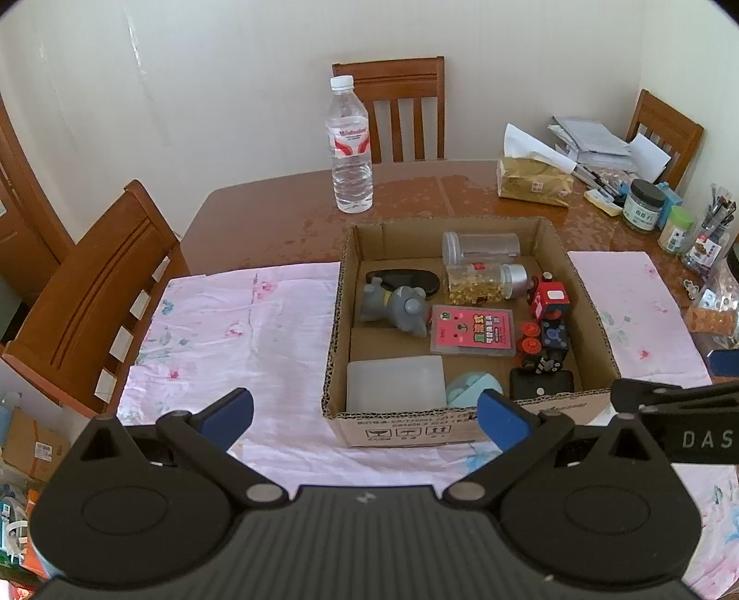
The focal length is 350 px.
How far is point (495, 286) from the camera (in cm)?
35.4
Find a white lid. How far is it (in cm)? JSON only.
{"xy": [342, 82], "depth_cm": 39.4}
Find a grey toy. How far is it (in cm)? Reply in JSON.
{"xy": [404, 307], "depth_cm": 33.1}
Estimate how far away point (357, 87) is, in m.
0.990
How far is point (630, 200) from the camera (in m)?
0.441
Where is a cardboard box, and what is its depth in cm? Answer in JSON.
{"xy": [411, 244], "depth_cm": 42.0}
